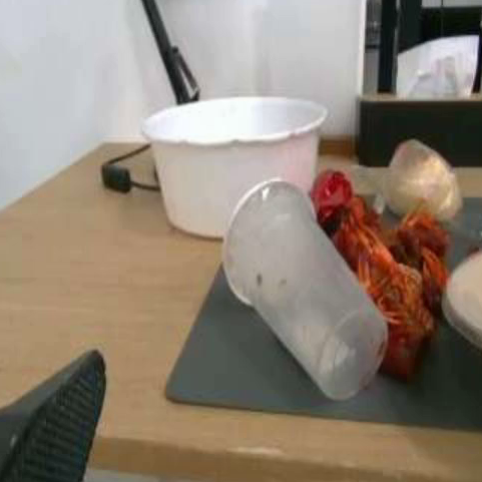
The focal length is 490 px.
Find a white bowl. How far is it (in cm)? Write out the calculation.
Position in the image: (217, 147)
Edges: (159, 183), (317, 136)
Span in pixels = sqrt((317 - 159)^2 + (183 - 136)^2) = 165 px
Actual span: about 18.2 cm
Distance = focal length * actual span / span in pixels = 490 * 18.2 / 165 = 54.0 cm
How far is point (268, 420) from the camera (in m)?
0.32
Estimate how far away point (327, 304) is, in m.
0.32
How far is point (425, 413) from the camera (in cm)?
32.3
